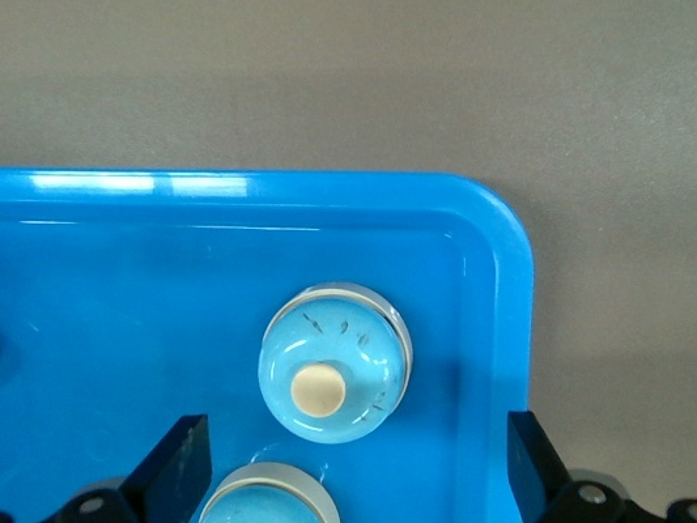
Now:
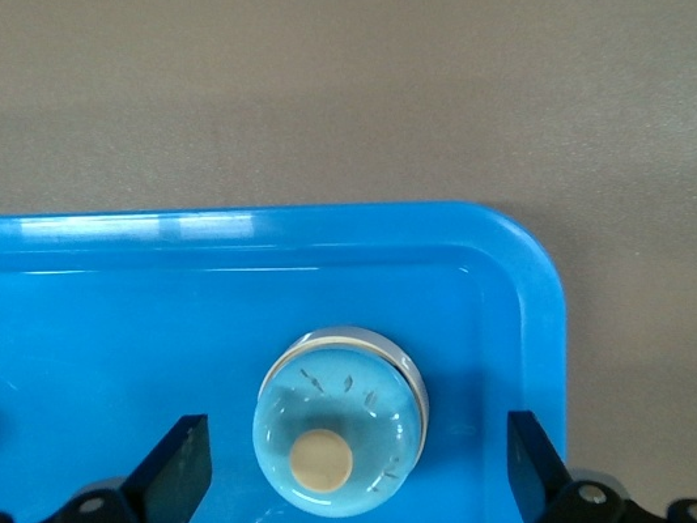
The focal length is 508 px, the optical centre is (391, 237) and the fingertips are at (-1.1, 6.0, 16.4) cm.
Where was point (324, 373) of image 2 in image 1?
[324, 317]
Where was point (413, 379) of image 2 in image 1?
[400, 329]
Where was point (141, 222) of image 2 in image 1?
[163, 180]
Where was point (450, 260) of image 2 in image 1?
[437, 228]
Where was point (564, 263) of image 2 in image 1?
[536, 234]
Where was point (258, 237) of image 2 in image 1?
[269, 197]
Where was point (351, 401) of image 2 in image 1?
[346, 342]
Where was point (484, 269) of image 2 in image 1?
[466, 236]
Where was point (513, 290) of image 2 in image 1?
[490, 253]
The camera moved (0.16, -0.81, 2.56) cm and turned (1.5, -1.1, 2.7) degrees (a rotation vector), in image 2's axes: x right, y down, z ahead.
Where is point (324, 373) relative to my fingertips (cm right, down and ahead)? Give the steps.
Match in image 1: (324, 317)
Lens distortion: small
Without the rotation = (324, 317) rotated by (-1.5, 1.1, -2.7) degrees = (338, 333)
Parallax in y = 333 - 373 = -40 px
Pixels from centre = 333 - 237 = 96 px
Depth = (focal length · move down - pixels from centre · move ahead) / parallax = (508 · (-0.81) - 96 · 2.56) / (-40) = (-411.48 - 245.76) / (-40) = -657.24 / (-40) = 16.4 cm
Right of the camera = (x - centre x) · depth / focal length = (324 - 391) · 16.4 / 508 = -2.2 cm
Down from the camera = (y - centre y) · depth / focal length = (373 - 237) · 16.4 / 508 = 4.4 cm
Offset = (right, down, depth) - fingertips = (-2.2, 4.4, 16.4) - (-1.1, 6.0, 16.4) = (-1.1, -1.6, 0.0) cm
Between the fingers? maybe
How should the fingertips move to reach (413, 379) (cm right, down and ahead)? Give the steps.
Match in image 1: (400, 329)
Lens distortion: small
Without the rotation = (400, 329) rotated by (-1.5, 1.1, -2.7) degrees = (414, 342)
Parallax in y = 342 - 379 = -37 px
Pixels from centre = 342 - 237 = 105 px
Depth = (focal length · move down - pixels from centre · move ahead) / parallax = (508 · (-0.81) - 105 · 2.56) / (-37) = (-411.48 - 268.8) / (-37) = -680.28 / (-37) = 18.4 cm
Right of the camera = (x - centre x) · depth / focal length = (413 - 391) · 18.4 / 508 = 0.8 cm
Down from the camera = (y - centre y) · depth / focal length = (379 - 237) · 18.4 / 508 = 5.1 cm
Offset = (right, down, depth) - fingertips = (0.8, 5.1, 18.4) - (-1.1, 6.0, 16.4) = (1.9, -0.9, 2.0) cm
Between the fingers? no
